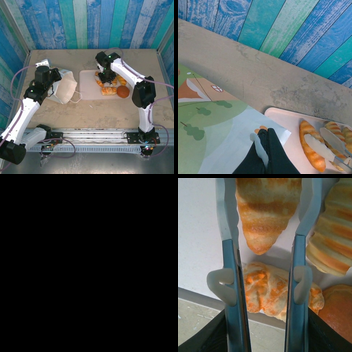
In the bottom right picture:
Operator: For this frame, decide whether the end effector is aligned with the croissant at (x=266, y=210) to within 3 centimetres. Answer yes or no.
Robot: No.
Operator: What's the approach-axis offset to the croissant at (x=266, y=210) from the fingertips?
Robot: That'd be 67 millimetres.
